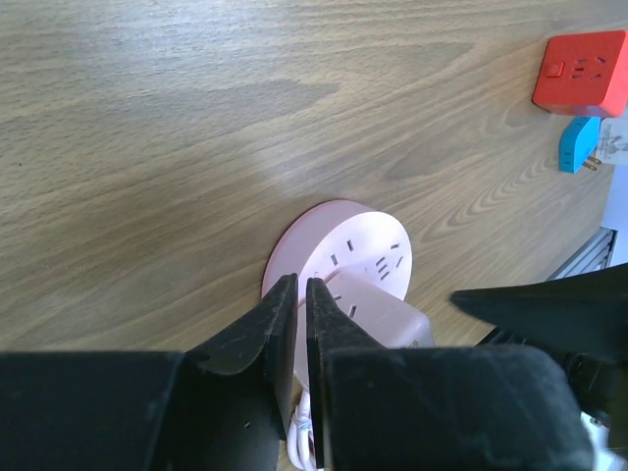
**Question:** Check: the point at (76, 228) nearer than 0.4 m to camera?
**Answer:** yes

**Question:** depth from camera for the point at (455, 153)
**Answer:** 0.304 m

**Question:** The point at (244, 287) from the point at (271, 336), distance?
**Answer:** 0.126 m

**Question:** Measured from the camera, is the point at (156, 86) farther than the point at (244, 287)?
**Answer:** no

